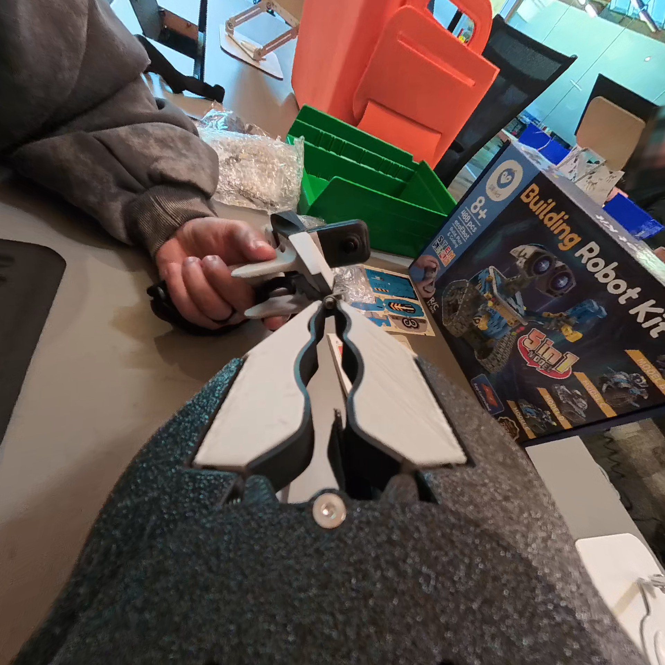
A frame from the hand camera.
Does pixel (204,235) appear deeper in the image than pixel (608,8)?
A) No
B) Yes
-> A
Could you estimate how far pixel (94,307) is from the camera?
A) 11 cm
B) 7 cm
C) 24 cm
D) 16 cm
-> C
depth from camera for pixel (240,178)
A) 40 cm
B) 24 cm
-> A
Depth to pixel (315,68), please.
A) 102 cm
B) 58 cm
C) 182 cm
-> B
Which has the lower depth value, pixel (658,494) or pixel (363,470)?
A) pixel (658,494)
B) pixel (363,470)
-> B
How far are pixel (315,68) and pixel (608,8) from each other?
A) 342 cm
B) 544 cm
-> B
